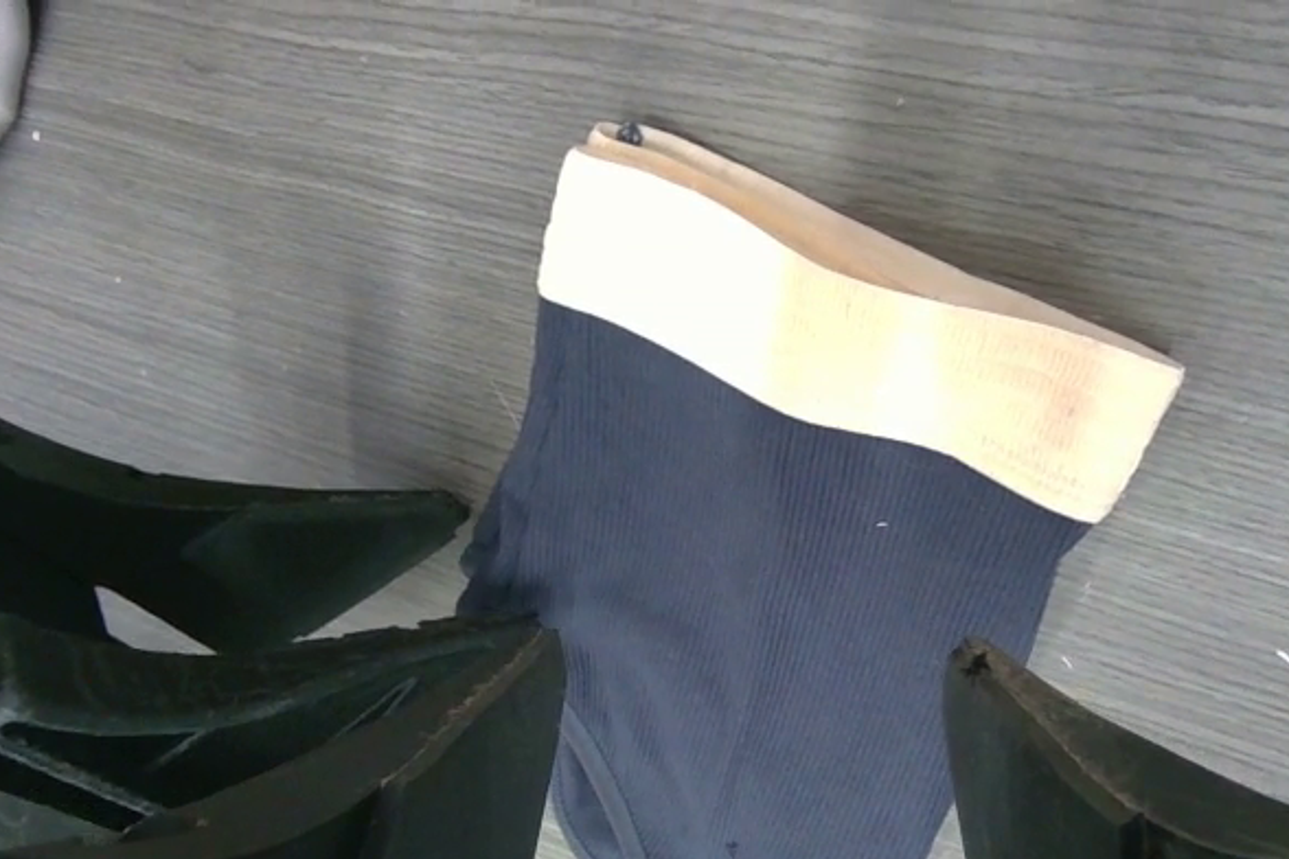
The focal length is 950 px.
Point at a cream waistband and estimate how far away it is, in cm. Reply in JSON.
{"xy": [888, 349], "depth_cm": 19.2}
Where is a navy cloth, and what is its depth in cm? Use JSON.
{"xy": [759, 557], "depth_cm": 23.7}
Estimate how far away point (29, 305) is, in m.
0.318
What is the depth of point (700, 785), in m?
0.277
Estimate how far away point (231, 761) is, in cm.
19.3
